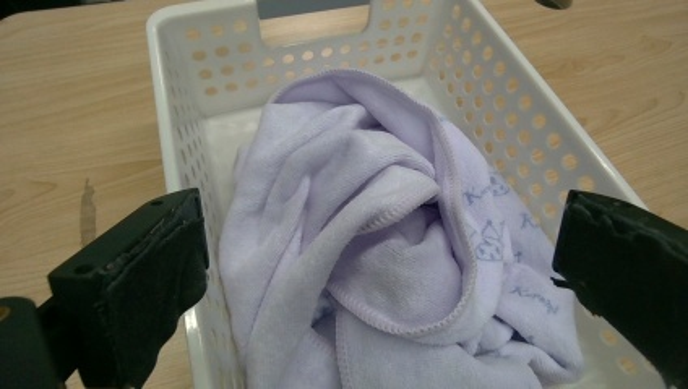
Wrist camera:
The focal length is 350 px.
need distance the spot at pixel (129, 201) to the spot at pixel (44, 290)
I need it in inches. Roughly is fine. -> Estimated: 3 inches.
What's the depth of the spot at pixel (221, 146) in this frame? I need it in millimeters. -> That's 261 millimeters.
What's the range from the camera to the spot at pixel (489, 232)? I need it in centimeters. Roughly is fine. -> Close to 19 centimeters.
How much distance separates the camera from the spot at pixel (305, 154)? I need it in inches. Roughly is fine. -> The camera is 8 inches from the spot at pixel (305, 154).
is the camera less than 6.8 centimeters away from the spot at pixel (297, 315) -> No
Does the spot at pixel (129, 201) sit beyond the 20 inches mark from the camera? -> No
